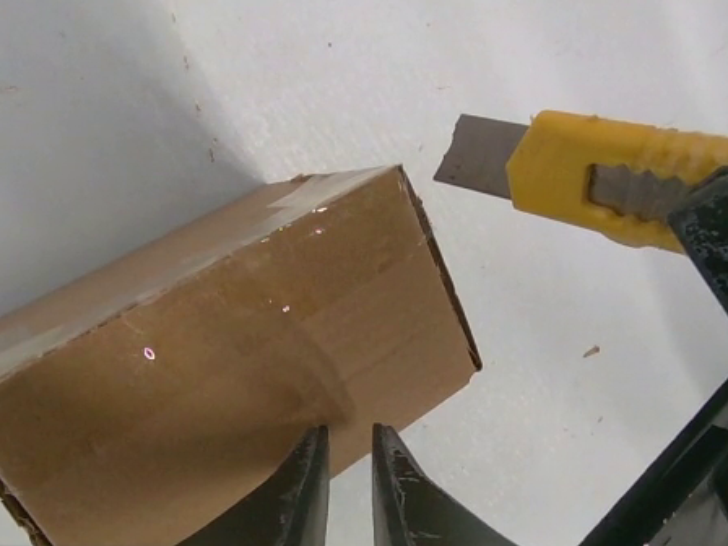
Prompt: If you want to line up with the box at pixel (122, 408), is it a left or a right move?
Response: Left

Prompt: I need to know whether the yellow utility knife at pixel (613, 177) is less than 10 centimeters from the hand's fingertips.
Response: Yep

